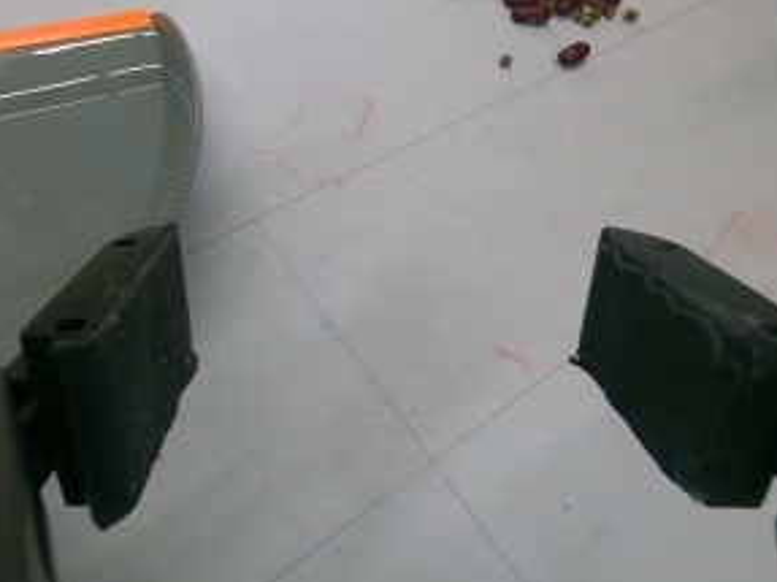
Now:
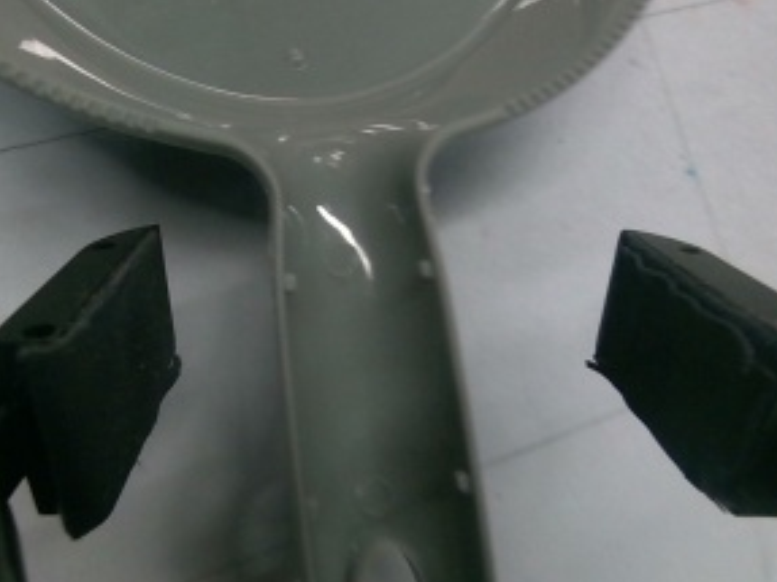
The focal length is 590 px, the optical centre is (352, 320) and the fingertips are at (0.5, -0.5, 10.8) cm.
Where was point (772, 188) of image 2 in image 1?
[405, 313]
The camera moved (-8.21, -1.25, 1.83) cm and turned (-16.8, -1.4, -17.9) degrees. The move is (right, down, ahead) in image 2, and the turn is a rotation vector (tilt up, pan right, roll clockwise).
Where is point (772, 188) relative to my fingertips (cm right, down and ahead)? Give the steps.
Same point in image 1: (405, 313)
Lens distortion: small
Corrected for the turn = (405, 313) rotated by (16.8, 1.4, 17.9) degrees = (449, 157)
Shift in x = 449 - 772 = -323 px
Pixels from centre = 449 - 352 = 97 px
Depth = (focal length × move right - pixels from centre × move ahead) / shift = (590 × (-8.21) - 97 × 1.83) / (-323) = (-4843.9 - 177.51) / (-323) = -5021.41 / (-323) = 15.5 cm
Right of the camera ≈ 11.2 cm
Down from the camera ≈ -3.5 cm
Offset = (right, down, depth) - fingertips = (11.2, -3.5, 15.5) - (0.5, -0.5, 10.8) = (10.7, -3.0, 4.7) cm
Between the fingers? no
